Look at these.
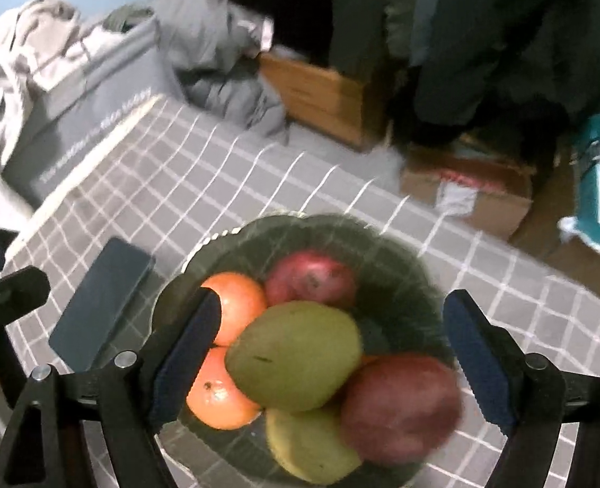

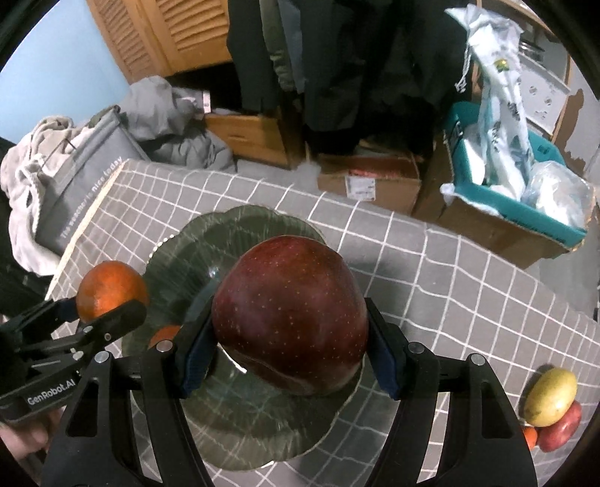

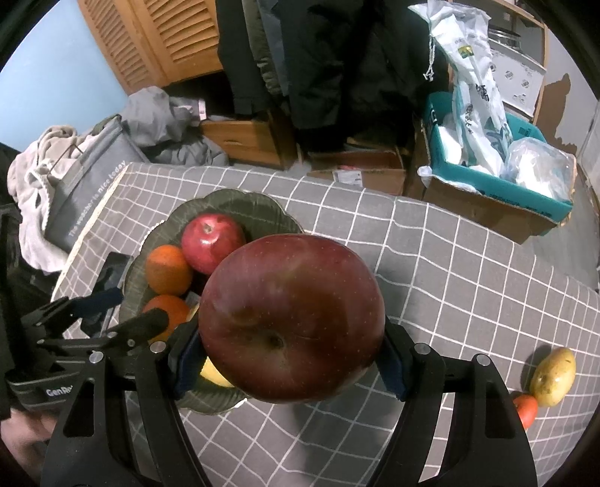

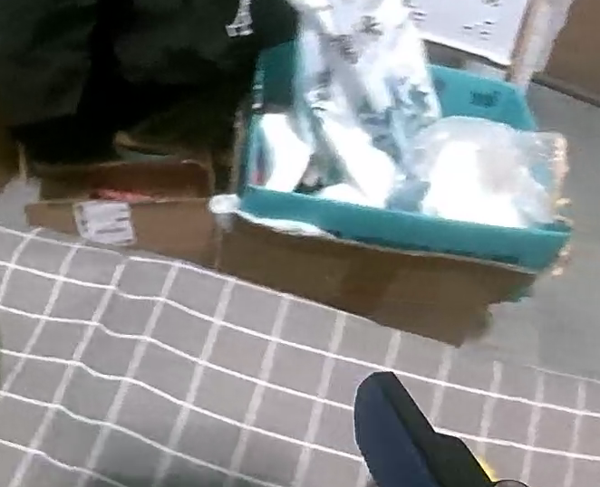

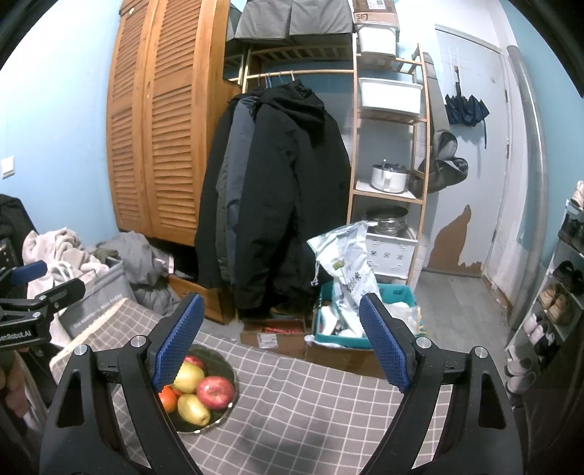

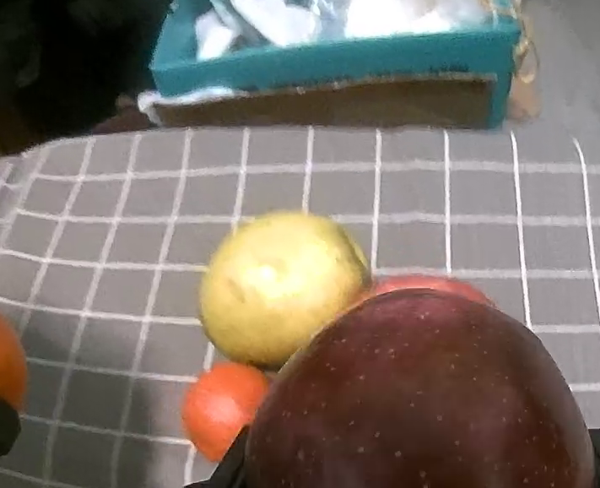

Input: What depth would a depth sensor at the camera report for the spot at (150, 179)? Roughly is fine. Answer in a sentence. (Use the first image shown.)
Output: The spot at (150, 179) sits about 0.39 m away.
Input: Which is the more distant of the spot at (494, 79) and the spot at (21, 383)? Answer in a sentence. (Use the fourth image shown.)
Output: The farther one is the spot at (494, 79).
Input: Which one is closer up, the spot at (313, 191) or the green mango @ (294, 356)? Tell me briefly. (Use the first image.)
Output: The green mango @ (294, 356).
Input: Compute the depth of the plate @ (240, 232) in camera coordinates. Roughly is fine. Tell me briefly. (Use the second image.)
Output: Maybe 0.26 m.
